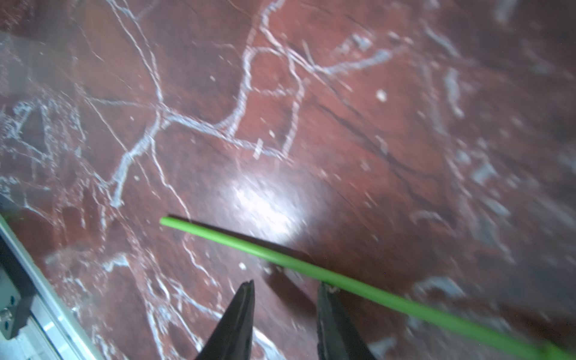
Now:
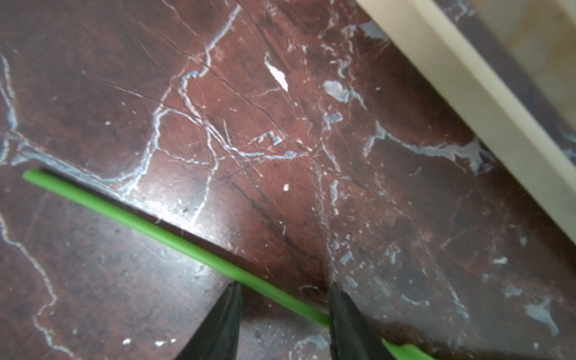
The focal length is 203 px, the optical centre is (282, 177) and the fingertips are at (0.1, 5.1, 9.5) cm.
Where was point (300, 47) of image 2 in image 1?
out of view
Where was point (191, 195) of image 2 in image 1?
[281, 125]
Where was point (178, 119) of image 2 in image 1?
[262, 55]
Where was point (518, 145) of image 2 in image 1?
out of view
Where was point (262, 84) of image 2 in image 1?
out of view
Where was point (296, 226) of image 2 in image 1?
[400, 140]
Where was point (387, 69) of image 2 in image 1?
out of view
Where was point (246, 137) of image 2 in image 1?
[327, 50]
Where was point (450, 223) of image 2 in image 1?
out of view
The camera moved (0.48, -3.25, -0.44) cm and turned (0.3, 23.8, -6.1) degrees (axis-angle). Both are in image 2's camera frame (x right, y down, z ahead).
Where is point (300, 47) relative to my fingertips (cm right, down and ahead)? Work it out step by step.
Same point in image 1: out of view, so can't triangulate
Estimated depth ≈ 9.1 cm
Right of the camera ≈ 0.8 cm
Down from the camera ≈ -5.5 cm
From the fingertips = (right, down, depth) - fingertips = (0.8, -5.5, 9.1) - (0.1, 5.1, 9.5) = (0.7, -10.6, -0.4) cm
Between the fingers? no
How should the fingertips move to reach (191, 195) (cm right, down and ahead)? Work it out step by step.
Same point in image 1: (281, 125)
Lens distortion: small
Without the rotation = (281, 125) rotated by (-0.3, -23.8, 6.1) degrees = (198, 117)
Parallax in y = 117 - 195 = -78 px
Pixels from centre = 117 - 177 = -60 px
Depth = (focal length × move down - pixels from centre × move ahead) / parallax = (203 × (-3.25) - (-60) × (-0.44)) / (-78) = (-659.75 - 26.4) / (-78) = -686.15 / (-78) = 8.8 cm
Right of the camera = (x - centre x) × depth / focal length = (191 - 282) × 8.8 / 203 = -3.9 cm
Down from the camera = (y - centre y) × depth / focal length = (195 - 177) × 8.8 / 203 = 0.8 cm
From the fingertips = (right, down, depth) - fingertips = (-3.9, 0.8, 8.8) - (0.1, 5.1, 9.5) = (-4.0, -4.3, -0.7) cm
Between the fingers? no
